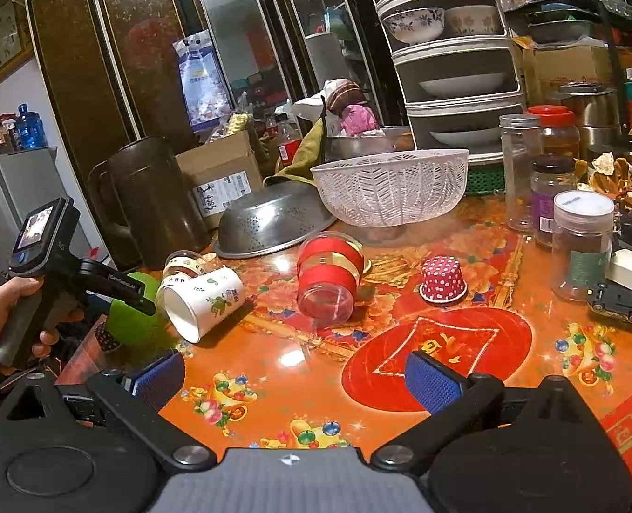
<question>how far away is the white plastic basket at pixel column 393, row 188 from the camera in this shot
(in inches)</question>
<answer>~16.3 inches</answer>
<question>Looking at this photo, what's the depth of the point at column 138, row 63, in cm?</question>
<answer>~99.0 centimetres</answer>
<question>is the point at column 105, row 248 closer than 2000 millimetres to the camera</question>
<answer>yep</answer>
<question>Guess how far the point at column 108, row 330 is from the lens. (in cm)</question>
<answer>~37.9 centimetres</answer>
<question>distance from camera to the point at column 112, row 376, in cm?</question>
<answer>~8.3 centimetres</answer>
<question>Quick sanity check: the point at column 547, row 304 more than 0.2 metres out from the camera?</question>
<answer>yep</answer>
